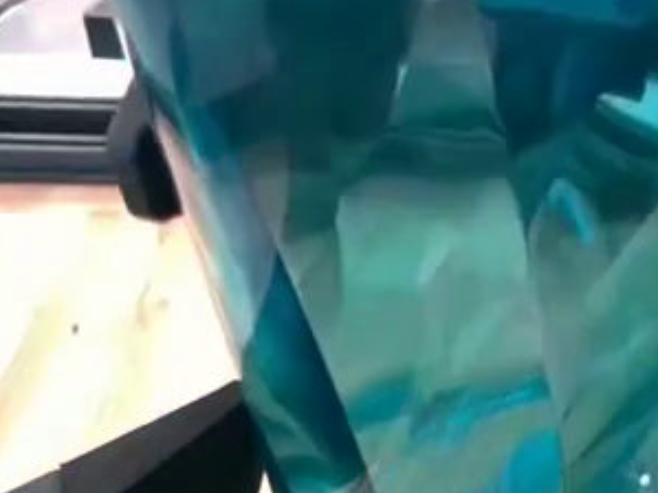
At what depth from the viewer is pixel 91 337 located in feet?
1.11

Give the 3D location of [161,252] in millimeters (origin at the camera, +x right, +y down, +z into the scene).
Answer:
(-84, 4, 397)

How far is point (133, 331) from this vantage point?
0.34 meters

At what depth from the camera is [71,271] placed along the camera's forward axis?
38.4 cm

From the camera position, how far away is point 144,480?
77 millimetres

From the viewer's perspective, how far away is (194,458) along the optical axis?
0.283ft

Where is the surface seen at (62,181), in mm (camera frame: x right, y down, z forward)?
(-152, -37, 461)

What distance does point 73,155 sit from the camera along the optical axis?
1.524ft

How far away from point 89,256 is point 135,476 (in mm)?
333

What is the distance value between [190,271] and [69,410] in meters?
0.10

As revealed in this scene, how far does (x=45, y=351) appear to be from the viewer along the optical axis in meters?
0.33

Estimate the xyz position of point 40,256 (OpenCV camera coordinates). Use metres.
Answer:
(-0.142, 0.006, 0.397)

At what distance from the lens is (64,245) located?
15.99 inches

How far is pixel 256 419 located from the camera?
9.7 cm
